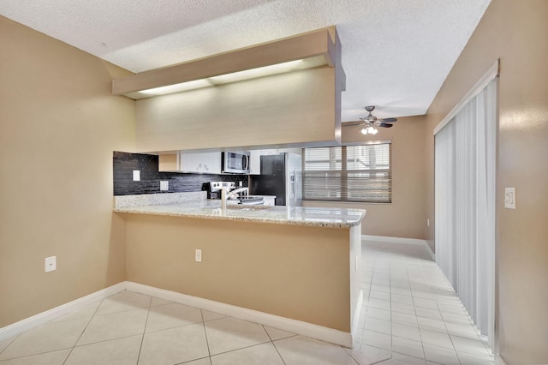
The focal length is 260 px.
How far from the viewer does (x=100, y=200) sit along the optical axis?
8.87 feet

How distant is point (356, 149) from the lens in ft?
18.3

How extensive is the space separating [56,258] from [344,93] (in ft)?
12.3

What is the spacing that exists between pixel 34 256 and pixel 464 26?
4.01 meters

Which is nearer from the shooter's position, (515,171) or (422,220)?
(515,171)

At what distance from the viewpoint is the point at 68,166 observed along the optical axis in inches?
95.0

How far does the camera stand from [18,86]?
2100 mm

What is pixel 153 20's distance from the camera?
205 centimetres

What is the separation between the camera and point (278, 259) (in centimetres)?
218

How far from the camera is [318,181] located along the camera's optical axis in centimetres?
594

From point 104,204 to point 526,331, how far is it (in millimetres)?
3421

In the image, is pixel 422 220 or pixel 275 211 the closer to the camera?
pixel 275 211

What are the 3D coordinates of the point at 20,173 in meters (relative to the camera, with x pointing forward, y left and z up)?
(2.11, 2.03, 0.07)

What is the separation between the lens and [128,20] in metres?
2.05

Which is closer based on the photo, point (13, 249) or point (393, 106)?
point (13, 249)

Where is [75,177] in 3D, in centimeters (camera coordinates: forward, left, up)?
(248, 187, 4)

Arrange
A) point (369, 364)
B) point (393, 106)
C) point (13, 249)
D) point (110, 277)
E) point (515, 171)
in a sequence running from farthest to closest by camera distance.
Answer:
point (393, 106) > point (110, 277) > point (13, 249) > point (369, 364) > point (515, 171)

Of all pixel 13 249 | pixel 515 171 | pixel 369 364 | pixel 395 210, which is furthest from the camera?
pixel 395 210

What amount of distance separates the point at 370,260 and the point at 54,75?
4352 mm

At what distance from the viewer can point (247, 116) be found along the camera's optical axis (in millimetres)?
2400

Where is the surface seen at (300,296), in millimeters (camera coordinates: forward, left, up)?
(2096, -208, -912)

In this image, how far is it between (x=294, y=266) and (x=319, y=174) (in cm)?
401

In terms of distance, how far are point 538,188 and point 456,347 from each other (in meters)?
1.34
